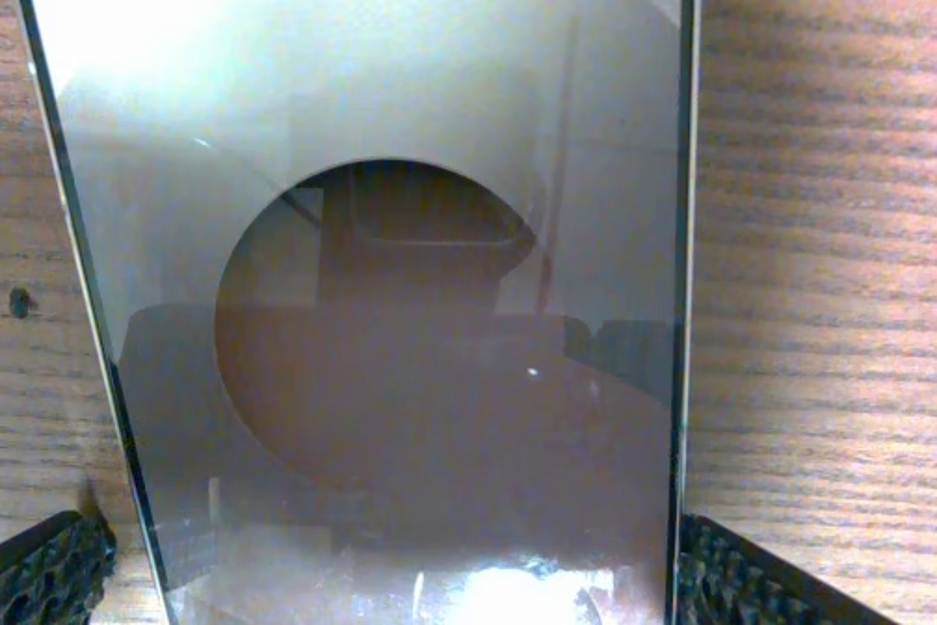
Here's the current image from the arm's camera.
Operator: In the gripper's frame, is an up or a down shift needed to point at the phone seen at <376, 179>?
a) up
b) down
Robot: a) up
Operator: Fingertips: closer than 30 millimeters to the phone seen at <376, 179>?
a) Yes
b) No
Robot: b) No
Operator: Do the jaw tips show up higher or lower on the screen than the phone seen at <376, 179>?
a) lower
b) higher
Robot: a) lower
